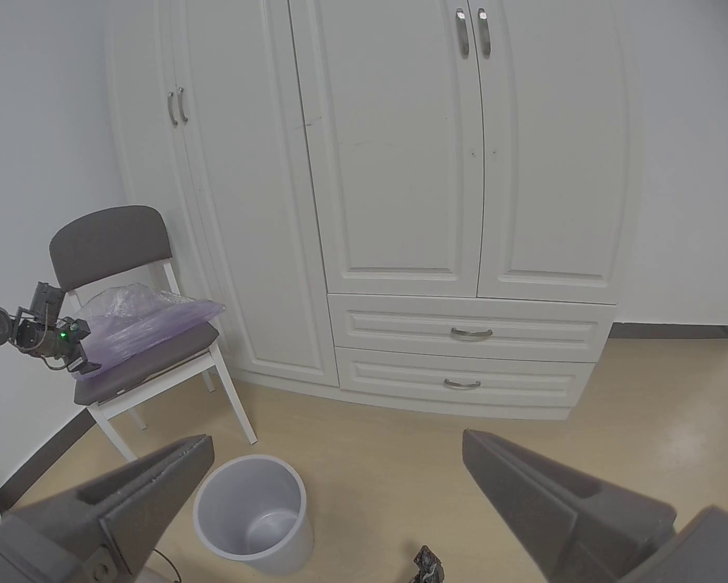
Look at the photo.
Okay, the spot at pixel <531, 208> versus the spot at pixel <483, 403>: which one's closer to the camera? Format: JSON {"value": "spot at pixel <531, 208>"}
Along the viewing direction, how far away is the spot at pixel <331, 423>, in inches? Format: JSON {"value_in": 34.0}
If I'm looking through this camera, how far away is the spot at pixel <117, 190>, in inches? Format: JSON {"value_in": 29.4}
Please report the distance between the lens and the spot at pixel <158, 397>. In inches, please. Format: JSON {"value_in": 37.4}
